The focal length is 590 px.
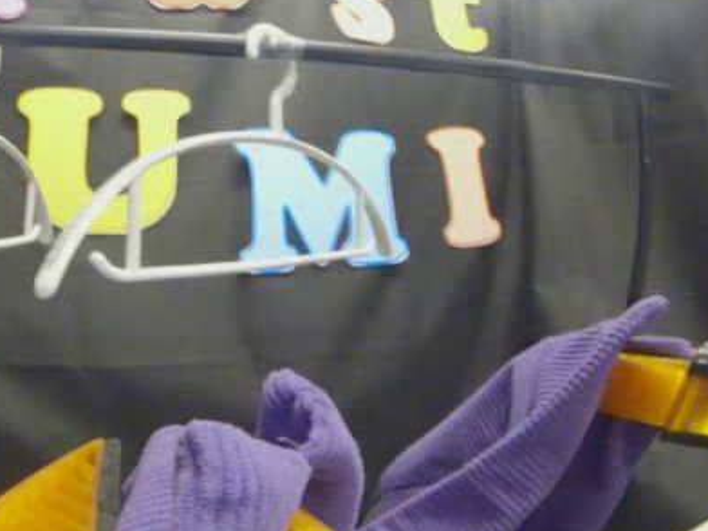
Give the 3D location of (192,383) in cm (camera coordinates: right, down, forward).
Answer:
(-26.1, 23.7, 96.1)

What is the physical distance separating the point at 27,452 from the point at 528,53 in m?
1.343

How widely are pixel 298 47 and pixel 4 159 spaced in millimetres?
754

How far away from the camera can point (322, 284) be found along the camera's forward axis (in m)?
1.090

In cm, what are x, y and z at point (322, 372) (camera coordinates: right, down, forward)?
(-4.7, 22.5, 107.1)

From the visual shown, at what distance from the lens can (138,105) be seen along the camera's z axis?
3.364 feet

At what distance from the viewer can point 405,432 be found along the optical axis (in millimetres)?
1164

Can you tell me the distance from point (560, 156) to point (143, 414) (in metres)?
1.008

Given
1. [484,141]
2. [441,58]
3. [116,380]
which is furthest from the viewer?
[484,141]

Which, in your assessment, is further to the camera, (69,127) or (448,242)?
(448,242)

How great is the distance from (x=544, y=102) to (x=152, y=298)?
94.7cm

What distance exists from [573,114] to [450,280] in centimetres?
49.2

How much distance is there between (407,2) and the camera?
1.350 m

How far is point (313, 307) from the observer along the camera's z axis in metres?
1.076

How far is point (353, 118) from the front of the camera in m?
1.197

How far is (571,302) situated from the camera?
3.869 feet

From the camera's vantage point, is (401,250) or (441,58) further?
(401,250)

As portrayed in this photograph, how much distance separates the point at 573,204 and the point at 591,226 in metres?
0.070

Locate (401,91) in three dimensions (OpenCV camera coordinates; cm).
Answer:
(12.4, -42.8, 125.6)

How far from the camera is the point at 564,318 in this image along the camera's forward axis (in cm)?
118.1

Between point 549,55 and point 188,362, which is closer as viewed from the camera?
point 188,362

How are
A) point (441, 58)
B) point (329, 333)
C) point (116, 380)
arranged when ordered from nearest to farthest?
point (441, 58) < point (116, 380) < point (329, 333)

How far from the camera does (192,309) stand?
38.34 inches
